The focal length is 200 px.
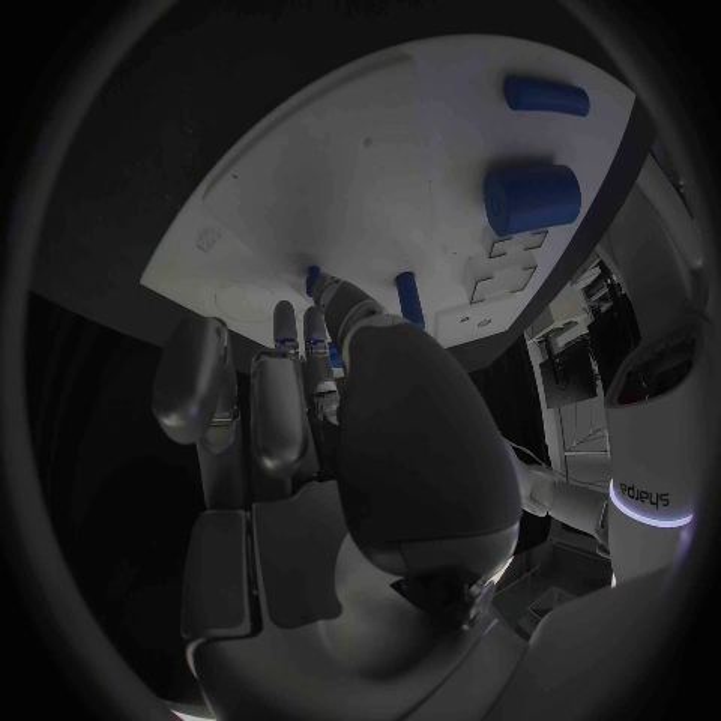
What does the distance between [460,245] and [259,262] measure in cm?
15.9

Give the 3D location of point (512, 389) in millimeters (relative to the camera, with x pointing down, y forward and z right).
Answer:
(166, 1144, 1086)

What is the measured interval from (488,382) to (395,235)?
143.4 centimetres

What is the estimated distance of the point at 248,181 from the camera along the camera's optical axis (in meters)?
0.070

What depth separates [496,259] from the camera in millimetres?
139

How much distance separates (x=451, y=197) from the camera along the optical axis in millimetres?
105

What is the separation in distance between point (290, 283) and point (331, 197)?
0.214 feet

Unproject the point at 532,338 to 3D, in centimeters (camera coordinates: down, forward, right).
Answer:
(-12.4, 114.3, 129.3)

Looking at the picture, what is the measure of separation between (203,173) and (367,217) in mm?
96

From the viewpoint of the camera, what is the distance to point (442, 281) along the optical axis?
0.609 ft

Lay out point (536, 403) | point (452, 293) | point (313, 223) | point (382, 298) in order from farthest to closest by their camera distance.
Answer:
point (536, 403) → point (452, 293) → point (382, 298) → point (313, 223)

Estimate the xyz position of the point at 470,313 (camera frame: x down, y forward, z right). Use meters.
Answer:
(-0.049, 0.238, 0.151)

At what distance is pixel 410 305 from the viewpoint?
14.2cm

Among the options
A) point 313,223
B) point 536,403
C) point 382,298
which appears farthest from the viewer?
point 536,403

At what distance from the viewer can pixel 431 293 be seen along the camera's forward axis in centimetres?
20.3

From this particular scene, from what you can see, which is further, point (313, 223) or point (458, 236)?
point (458, 236)

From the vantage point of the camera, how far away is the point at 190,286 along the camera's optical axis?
131mm

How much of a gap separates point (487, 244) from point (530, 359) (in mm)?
1623

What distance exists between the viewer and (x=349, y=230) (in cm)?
10.8

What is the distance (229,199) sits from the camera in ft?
0.242

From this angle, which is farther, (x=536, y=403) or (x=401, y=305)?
(x=536, y=403)

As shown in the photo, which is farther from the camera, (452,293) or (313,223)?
(452,293)

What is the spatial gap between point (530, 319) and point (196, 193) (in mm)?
504
